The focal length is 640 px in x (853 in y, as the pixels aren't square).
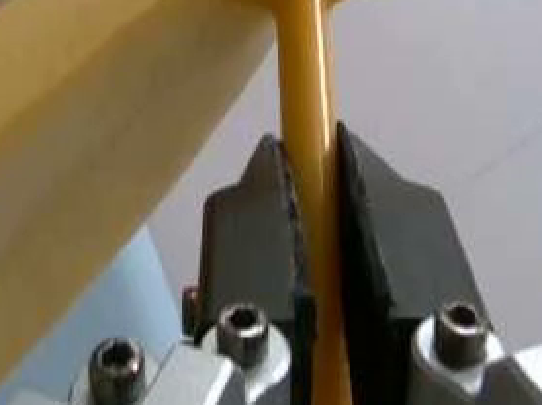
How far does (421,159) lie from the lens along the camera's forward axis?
779mm

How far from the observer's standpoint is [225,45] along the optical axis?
160 millimetres

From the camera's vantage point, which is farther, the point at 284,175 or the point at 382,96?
the point at 382,96

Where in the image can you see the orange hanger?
[306,44]

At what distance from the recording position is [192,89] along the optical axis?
0.163 metres

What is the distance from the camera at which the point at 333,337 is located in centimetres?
11.7

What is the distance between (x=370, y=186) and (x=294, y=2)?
0.132ft

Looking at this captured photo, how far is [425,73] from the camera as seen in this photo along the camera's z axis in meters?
0.817

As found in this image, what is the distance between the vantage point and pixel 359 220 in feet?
0.356

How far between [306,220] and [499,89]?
739mm

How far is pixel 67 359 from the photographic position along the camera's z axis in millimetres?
568

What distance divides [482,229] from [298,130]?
2.162 feet

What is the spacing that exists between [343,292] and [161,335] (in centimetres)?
51.3

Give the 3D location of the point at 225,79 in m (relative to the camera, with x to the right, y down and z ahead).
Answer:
(-0.012, -0.024, 0.164)

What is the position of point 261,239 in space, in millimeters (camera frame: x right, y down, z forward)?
(-2, 5, 104)

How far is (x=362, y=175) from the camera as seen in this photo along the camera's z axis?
11.7 cm
